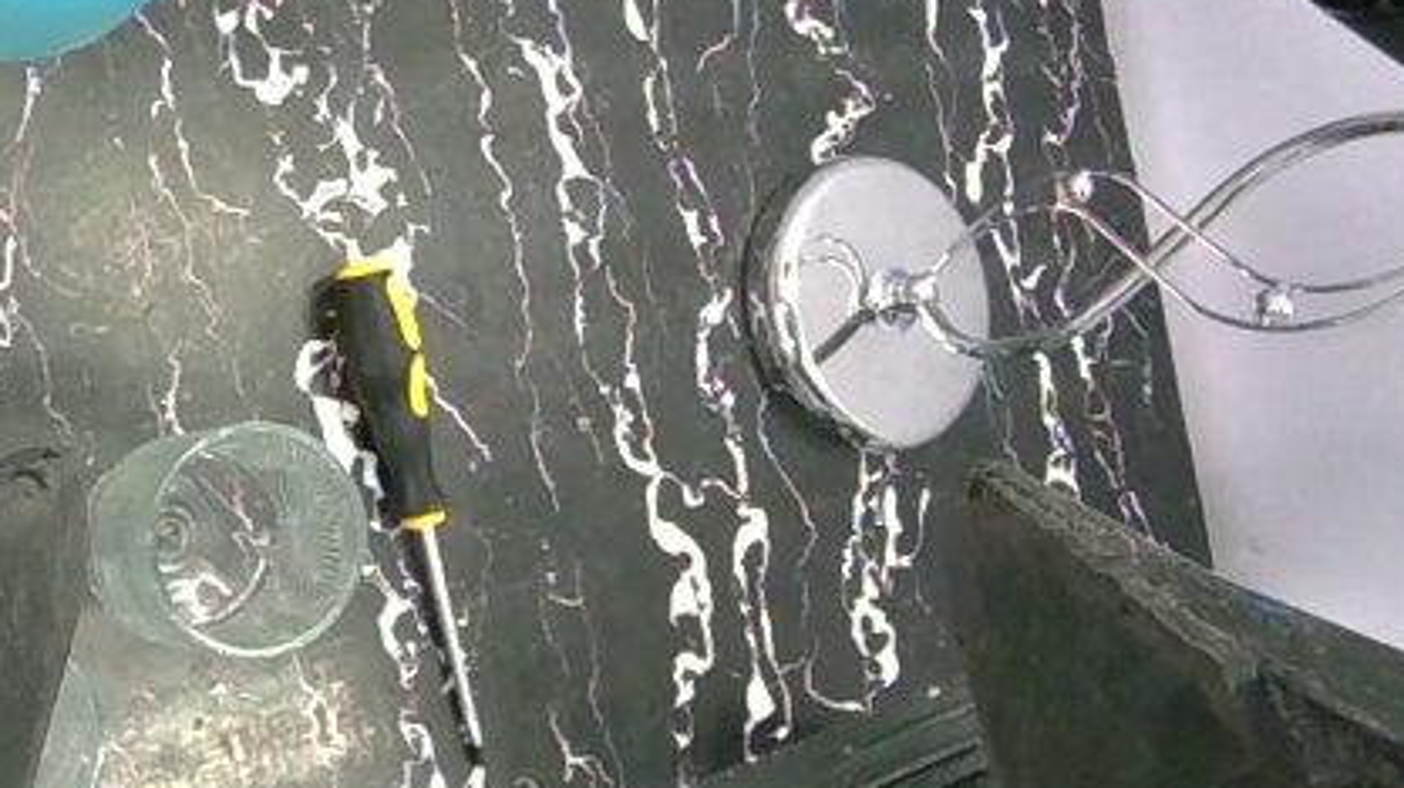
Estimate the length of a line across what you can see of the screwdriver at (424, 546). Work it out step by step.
Actual size ≈ 19.9 cm
Endpoints: (362, 260), (469, 753)
Apparent size = √((469 − 362)² + (753 − 260)²) = 504 px
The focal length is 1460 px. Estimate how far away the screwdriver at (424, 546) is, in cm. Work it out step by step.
Distance from the camera = focal length × actual size / apparent size = 1460 × 19.9 / 504 = 57.6 cm
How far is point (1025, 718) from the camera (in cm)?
12.5
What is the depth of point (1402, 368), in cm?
76.5
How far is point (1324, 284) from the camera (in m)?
0.790
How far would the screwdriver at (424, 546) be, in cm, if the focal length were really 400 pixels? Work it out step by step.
Distance from the camera = focal length × actual size / apparent size = 400 × 19.9 / 504 = 15.8 cm
